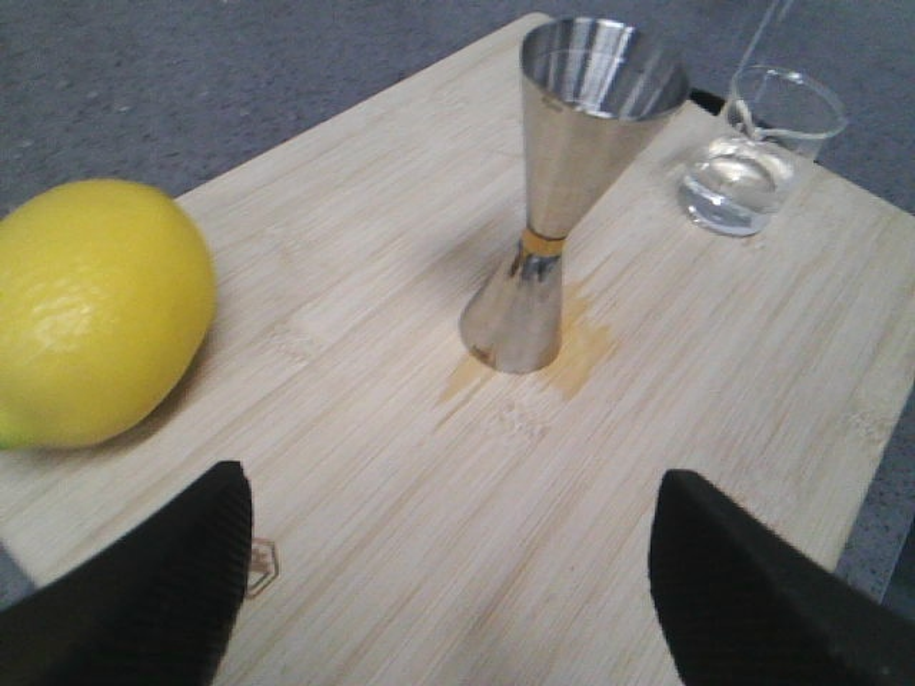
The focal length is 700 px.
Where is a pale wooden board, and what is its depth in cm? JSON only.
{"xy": [455, 510], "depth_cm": 22.2}
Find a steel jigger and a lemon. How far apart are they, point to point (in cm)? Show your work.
Steel jigger: pixel (602, 86), depth ≈ 20.8 cm
Lemon: pixel (106, 265), depth ≈ 18.9 cm
Gap in the image plane ≈ 14.6 cm
Depth gap = 20.8 - 18.9 = 1.9 cm
Straight-line distance = √(gap in the image plane² + depth gap²) = √(14.6² + 1.9²) = 14.7 cm
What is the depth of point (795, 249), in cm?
33.4
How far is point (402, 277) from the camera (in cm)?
28.3
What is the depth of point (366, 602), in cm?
20.1
